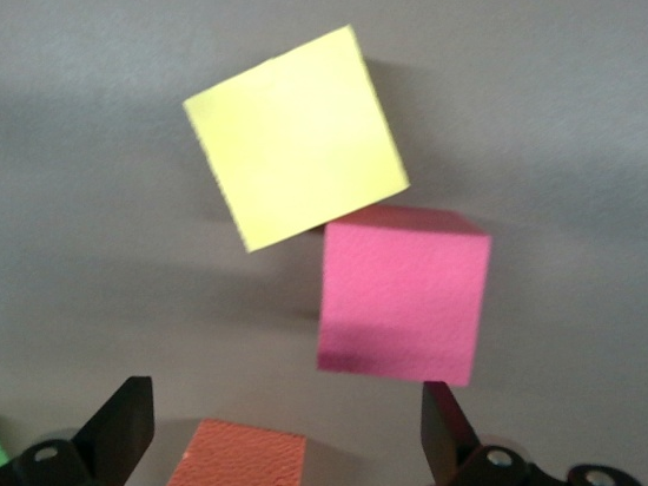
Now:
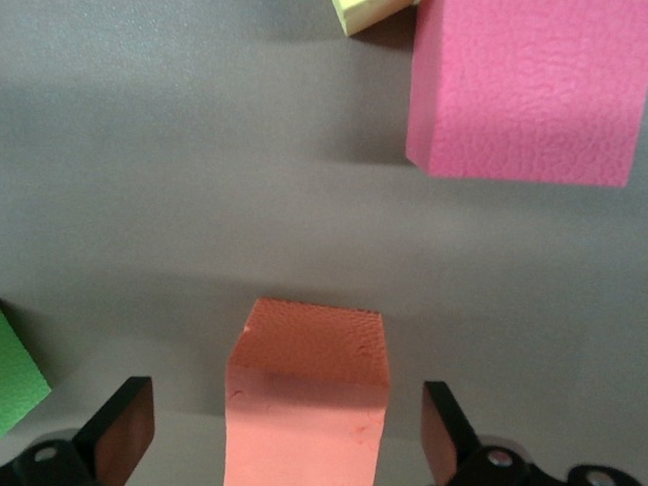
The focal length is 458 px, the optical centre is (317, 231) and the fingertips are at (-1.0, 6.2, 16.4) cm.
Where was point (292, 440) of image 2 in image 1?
out of view
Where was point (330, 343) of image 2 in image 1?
[252, 475]
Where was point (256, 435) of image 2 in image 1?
out of view
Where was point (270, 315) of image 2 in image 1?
[209, 440]
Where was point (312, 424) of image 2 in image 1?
out of view
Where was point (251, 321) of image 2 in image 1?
[191, 447]
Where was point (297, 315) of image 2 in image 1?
[232, 440]
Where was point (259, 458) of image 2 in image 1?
out of view
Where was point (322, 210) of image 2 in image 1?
[253, 356]
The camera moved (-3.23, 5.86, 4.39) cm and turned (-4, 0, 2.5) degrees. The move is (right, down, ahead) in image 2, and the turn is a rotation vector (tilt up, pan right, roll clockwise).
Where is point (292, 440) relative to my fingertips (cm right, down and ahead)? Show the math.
Same point in image 1: out of view, so can't triangulate
Estimated depth ≈ 17.0 cm
Right of the camera = (x - centre x) · depth / focal length = (292 - 317) · 17.0 / 458 = -0.9 cm
Down from the camera = (y - centre y) · depth / focal length = (440 - 231) · 17.0 / 458 = 7.8 cm
From the fingertips = (right, down, depth) - fingertips = (-0.9, 7.8, 17.0) - (-1.0, 6.2, 16.4) = (0.1, 1.6, 0.6) cm
Is that point where the fingertips would close? maybe
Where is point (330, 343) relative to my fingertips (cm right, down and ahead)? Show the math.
Same point in image 1: (252, 475)
Lens distortion: small
With the camera's turn undone = (252, 475) rotated by (4, 0, -2.5) degrees = (264, 438)
Parallax in y = 438 - 343 = 95 px
Pixels from centre = 438 - 231 = 207 px
Depth = (focal length · move down - pixels from centre · move ahead) / parallax = (458 · 5.86 - 207 · 4.39) / 95 = (2683.88 - 908.73) / 95 = 1775.15 / 95 = 18.7 cm
Right of the camera = (x - centre x) · depth / focal length = (330 - 317) · 18.7 / 458 = 0.5 cm
Down from the camera = (y - centre y) · depth / focal length = (343 - 231) · 18.7 / 458 = 4.6 cm
From the fingertips = (right, down, depth) - fingertips = (0.5, 4.6, 18.7) - (-1.0, 6.2, 16.4) = (1.5, -1.6, 2.3) cm
Is that point where the fingertips would close? no
